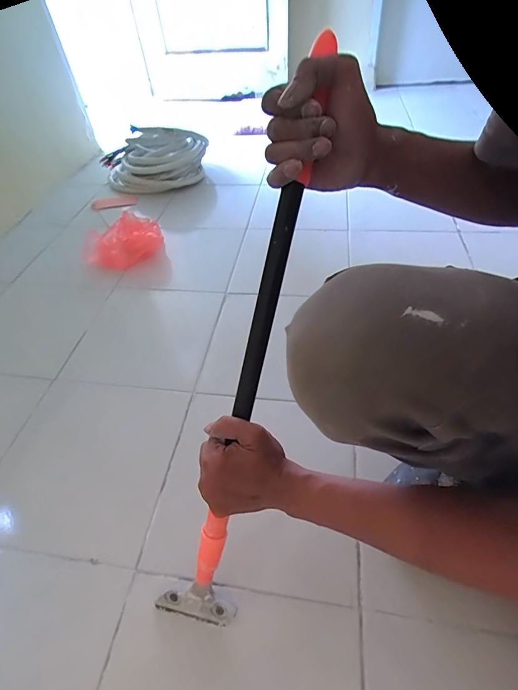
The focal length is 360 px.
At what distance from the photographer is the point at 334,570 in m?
0.484

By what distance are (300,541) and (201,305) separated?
0.563 m

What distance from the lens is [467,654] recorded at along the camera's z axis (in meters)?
0.484

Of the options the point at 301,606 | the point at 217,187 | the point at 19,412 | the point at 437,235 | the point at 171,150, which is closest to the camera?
the point at 301,606

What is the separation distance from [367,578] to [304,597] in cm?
8.7

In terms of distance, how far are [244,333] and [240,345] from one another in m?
0.038

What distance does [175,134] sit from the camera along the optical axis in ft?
3.806

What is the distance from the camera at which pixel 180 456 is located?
24.06 inches

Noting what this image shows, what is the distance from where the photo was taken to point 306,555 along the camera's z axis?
49.6cm

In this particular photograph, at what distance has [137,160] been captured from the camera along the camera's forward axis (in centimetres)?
118.8

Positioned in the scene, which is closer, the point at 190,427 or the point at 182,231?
the point at 190,427

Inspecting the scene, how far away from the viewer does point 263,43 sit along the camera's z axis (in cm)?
176.6

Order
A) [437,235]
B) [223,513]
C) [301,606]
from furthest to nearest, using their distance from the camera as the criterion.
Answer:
[437,235] → [301,606] → [223,513]

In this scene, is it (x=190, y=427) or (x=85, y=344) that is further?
(x=85, y=344)

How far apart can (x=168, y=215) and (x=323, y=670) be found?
1.181 meters

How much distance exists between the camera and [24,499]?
0.594m

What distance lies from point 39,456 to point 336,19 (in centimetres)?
229.3

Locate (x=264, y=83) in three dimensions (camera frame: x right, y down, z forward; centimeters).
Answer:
(3.0, -133.3, 184.0)

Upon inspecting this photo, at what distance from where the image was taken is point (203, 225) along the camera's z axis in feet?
4.283

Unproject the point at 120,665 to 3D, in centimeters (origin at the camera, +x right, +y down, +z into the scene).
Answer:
(-16.5, 38.0, 42.8)

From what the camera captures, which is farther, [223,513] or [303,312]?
[223,513]

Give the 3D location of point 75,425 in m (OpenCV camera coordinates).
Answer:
(-0.342, 0.150, 0.675)

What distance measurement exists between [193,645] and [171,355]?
52.5 centimetres
